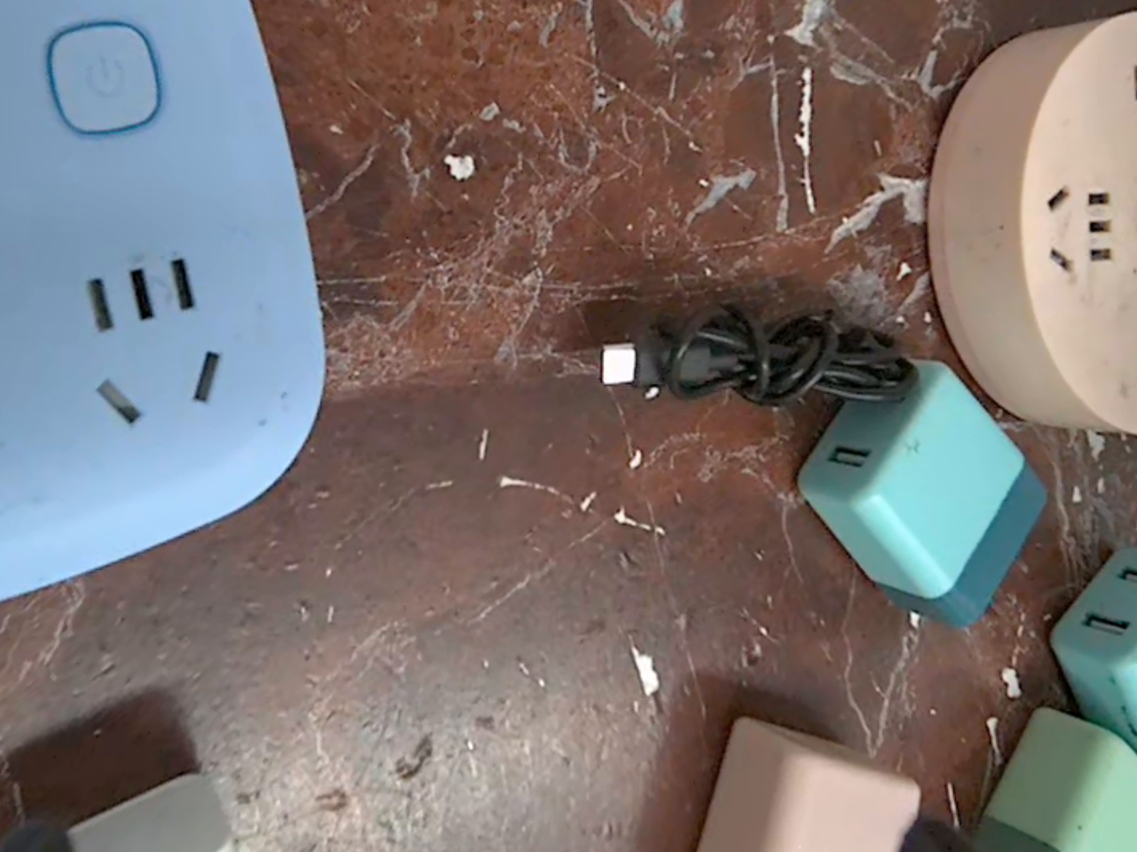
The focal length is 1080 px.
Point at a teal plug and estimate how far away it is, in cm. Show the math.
Position in the image: (924, 492)
Edge pixels: (854, 559), (1005, 435)
Apparent size = sqrt((1005 - 854)**2 + (559 - 435)**2) = 195 px
Actual size ~ 4.5 cm
Distance from the camera = focal length * actual size / apparent size = 1080 * 4.5 / 195 = 24.9 cm
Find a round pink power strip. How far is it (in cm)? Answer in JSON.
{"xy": [1105, 218], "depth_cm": 26.4}
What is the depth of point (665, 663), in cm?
24.4
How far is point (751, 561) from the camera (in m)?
0.254
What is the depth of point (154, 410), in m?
0.167
